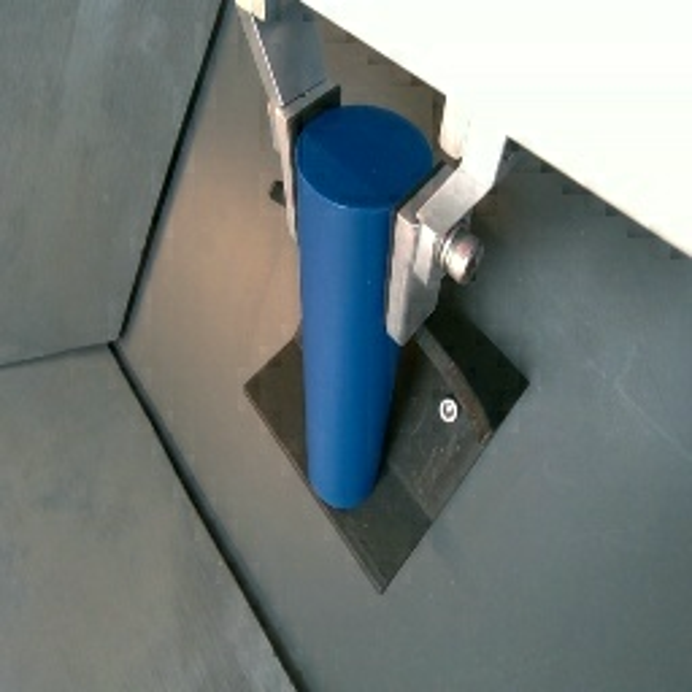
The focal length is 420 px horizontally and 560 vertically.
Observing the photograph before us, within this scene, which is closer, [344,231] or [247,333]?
[344,231]

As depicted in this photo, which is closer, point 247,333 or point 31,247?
point 247,333

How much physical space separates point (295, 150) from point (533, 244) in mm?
131

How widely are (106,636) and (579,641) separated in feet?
1.025

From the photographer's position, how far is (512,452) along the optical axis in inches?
8.40

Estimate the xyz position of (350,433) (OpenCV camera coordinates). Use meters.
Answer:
(0.005, 0.028, 0.178)

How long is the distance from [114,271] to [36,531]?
170 millimetres

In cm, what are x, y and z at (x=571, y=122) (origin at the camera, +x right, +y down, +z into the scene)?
(3.5, -2.5, 6.2)

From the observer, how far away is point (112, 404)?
1.240 ft

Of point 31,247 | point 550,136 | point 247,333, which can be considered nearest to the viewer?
point 550,136

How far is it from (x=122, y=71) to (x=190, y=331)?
5.86 inches

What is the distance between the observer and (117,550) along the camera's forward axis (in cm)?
33.1

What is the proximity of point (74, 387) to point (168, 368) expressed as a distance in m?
0.102

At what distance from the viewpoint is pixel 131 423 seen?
0.371 metres

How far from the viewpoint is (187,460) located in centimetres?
35.6

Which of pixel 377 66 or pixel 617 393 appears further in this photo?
pixel 377 66

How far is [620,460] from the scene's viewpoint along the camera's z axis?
18.8 centimetres

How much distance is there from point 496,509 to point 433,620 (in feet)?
0.218

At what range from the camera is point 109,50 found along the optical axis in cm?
29.4

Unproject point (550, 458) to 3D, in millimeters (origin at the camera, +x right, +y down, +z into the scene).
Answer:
(103, 41, 204)

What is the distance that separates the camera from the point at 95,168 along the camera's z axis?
326 mm

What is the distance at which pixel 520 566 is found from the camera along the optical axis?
0.707ft

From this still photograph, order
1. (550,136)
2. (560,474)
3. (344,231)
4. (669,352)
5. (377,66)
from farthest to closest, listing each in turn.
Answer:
1. (377,66)
2. (560,474)
3. (669,352)
4. (344,231)
5. (550,136)
